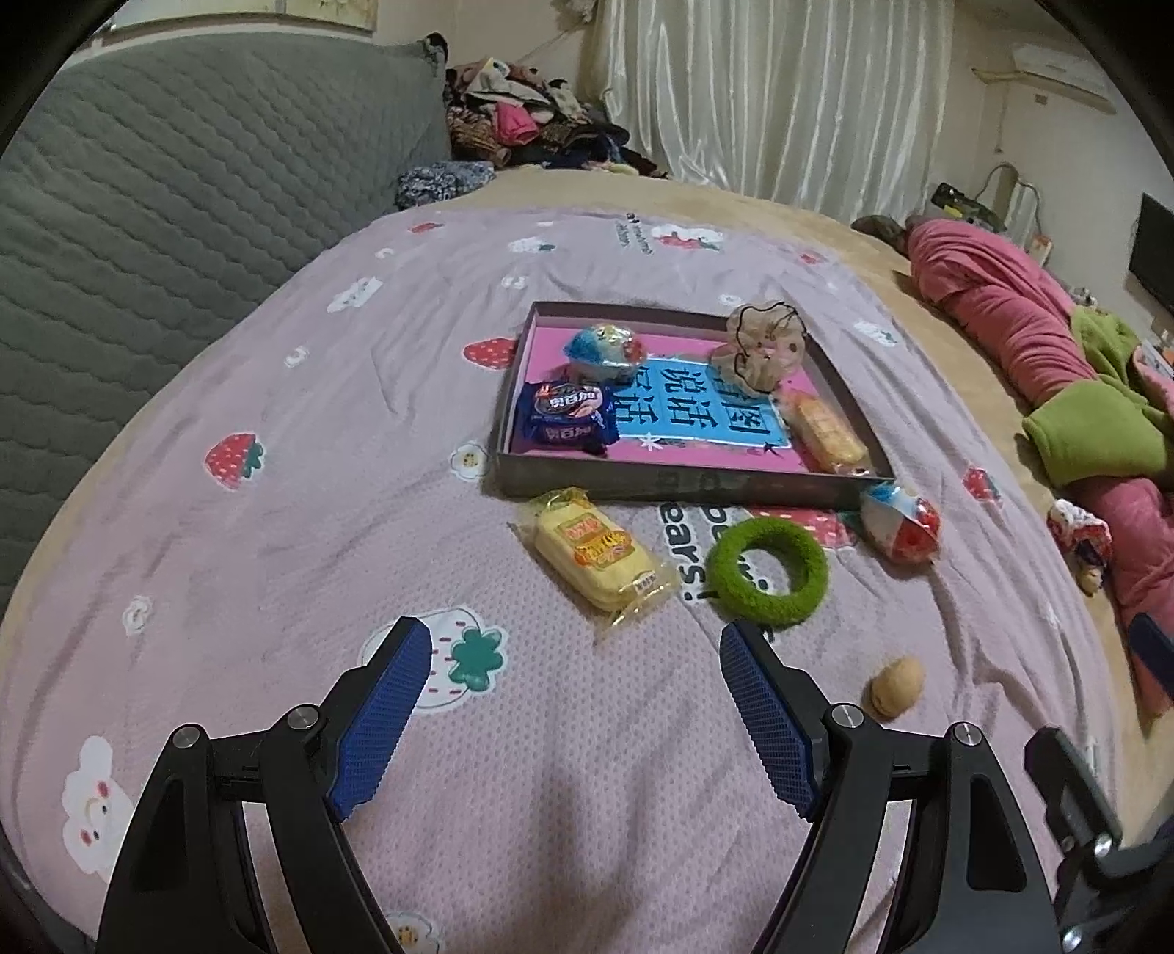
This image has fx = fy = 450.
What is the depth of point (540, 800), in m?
0.17
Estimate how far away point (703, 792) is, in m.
0.17
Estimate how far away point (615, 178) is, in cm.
120.2
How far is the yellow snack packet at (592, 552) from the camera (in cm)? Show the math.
True size ≈ 4.4 cm
Endpoints: (565, 580), (619, 526)
Size in pixels = √((619 − 565)² + (580 − 526)²) = 76 px
Depth = focal length × true size ÷ size in pixels = 450 × 4.4 ÷ 76 = 26.1 cm
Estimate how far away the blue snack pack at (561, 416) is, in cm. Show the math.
True size ≈ 7.4 cm
Endpoints: (517, 413), (615, 420)
Size in pixels = √((615 − 517)² + (420 − 413)²) = 98 px
Depth = focal length × true size ÷ size in pixels = 450 × 7.4 ÷ 98 = 34.0 cm
